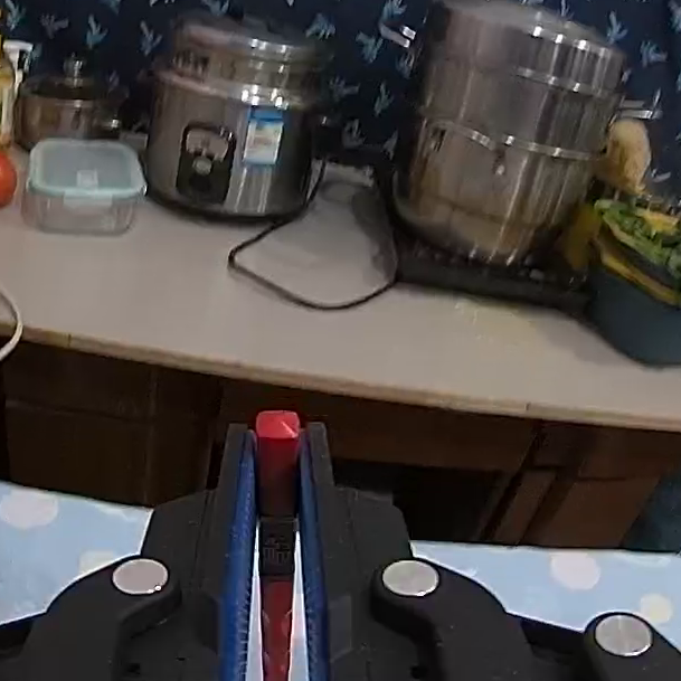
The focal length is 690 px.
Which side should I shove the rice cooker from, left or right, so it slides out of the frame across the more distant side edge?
Left.
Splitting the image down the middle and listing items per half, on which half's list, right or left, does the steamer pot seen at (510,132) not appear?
Left.
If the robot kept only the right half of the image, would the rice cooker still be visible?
No.
